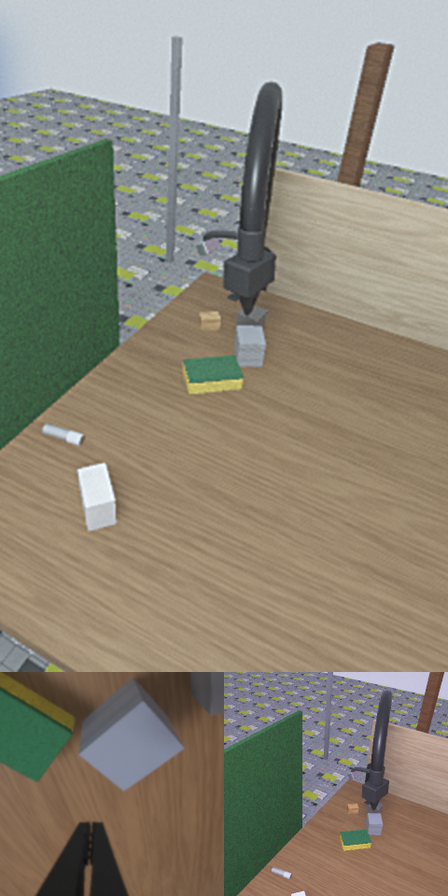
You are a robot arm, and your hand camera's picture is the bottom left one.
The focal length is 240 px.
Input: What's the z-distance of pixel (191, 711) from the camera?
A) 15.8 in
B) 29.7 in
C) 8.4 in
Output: C
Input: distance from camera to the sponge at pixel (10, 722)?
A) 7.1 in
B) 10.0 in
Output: A
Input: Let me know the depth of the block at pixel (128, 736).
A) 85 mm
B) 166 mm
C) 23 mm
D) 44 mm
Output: B
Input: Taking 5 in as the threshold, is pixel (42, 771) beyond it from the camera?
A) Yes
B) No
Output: A
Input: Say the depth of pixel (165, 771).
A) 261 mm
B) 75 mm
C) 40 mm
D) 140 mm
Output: A
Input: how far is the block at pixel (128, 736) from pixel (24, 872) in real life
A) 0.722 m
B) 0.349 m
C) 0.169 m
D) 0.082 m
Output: B
